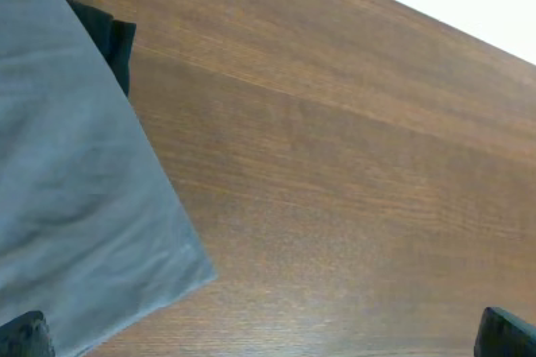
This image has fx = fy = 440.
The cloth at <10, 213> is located 187 millimetres from the end effector's fingertips.
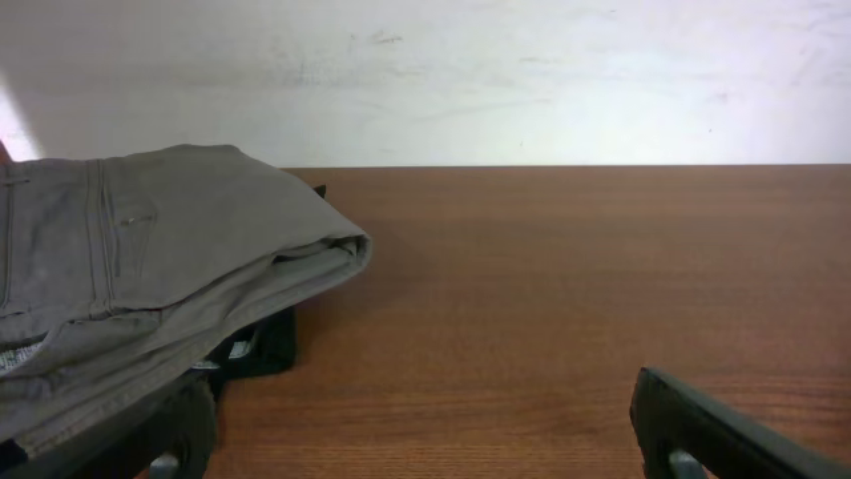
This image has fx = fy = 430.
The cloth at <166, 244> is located 280 millimetres from the end effector's fingertips.
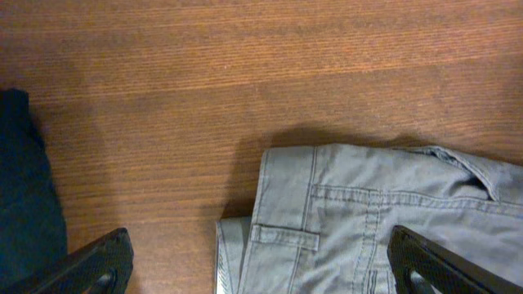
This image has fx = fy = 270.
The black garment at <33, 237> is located 166 millimetres from the end effector's fingertips.
